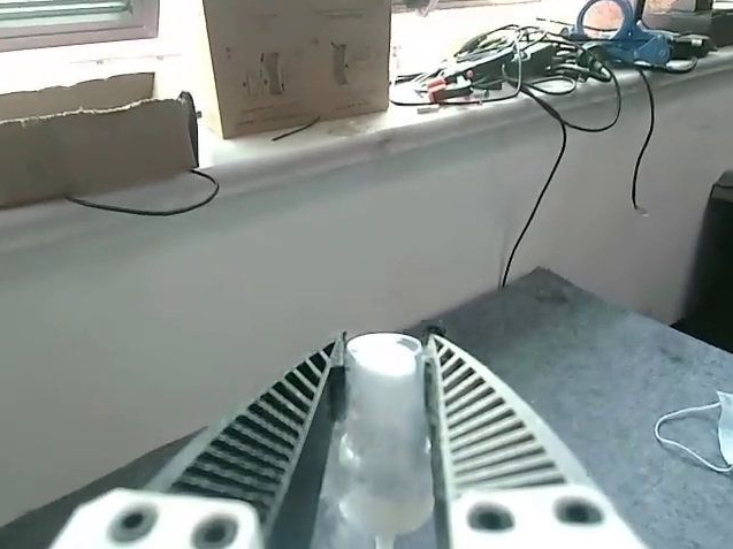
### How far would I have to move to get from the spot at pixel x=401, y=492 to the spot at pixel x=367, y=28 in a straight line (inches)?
Around 17.7 in.

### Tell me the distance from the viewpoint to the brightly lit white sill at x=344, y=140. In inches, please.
Roughly 18.2 in.

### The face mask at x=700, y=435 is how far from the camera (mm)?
About 485 mm from the camera.

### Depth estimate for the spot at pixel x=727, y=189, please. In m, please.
That's 1.010 m.

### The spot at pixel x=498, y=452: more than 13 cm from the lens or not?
No.

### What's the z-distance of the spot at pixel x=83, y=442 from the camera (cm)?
Roughly 45.3 cm from the viewpoint.

